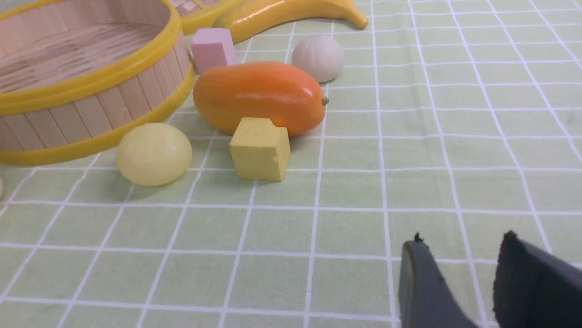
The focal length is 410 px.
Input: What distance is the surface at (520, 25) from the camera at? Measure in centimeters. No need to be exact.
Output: 46cm
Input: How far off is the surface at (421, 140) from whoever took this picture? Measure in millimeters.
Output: 338mm
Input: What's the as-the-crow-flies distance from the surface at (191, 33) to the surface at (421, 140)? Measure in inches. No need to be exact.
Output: 12in
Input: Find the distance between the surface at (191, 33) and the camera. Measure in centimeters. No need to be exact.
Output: 50cm
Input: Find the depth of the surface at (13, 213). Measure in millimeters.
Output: 321mm
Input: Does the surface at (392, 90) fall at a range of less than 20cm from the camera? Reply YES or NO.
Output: NO
